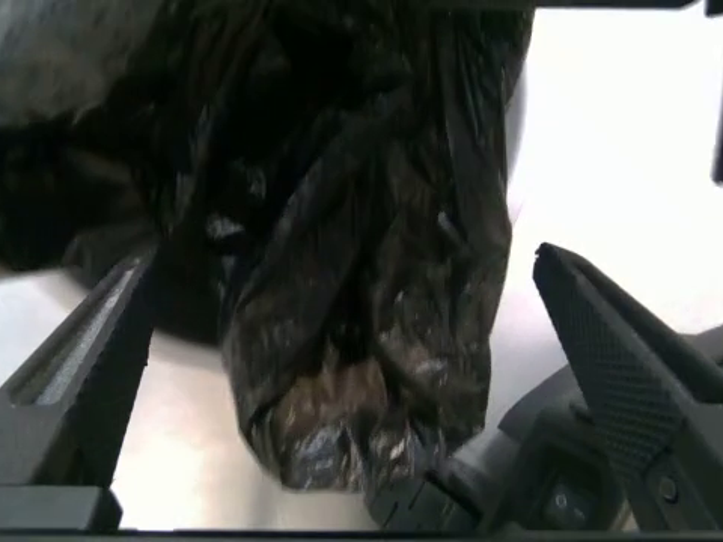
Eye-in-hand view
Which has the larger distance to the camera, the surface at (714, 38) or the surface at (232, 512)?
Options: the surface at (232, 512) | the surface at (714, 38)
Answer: the surface at (714, 38)
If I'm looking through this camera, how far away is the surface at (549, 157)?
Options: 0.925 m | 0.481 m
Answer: 0.481 m
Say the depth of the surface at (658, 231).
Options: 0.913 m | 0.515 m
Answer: 0.515 m
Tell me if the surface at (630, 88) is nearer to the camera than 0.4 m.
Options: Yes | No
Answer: No
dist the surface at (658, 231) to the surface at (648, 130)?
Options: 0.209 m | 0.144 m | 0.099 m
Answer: 0.099 m
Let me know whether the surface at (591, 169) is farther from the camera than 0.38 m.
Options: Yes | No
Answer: Yes
